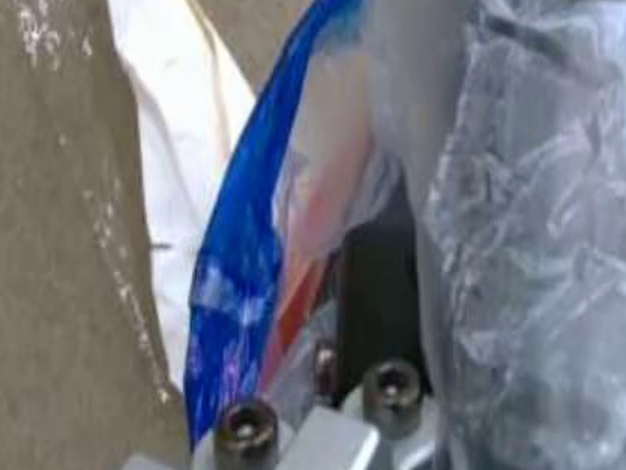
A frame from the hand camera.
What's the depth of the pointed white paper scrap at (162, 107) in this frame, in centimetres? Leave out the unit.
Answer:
43.9
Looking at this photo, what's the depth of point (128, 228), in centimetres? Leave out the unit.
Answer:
46.1
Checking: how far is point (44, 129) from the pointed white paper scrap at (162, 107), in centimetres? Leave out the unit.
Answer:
7.8
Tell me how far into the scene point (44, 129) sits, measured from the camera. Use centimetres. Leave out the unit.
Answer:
45.9
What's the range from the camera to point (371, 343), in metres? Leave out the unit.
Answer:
0.111
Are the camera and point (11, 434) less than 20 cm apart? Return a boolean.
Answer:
False
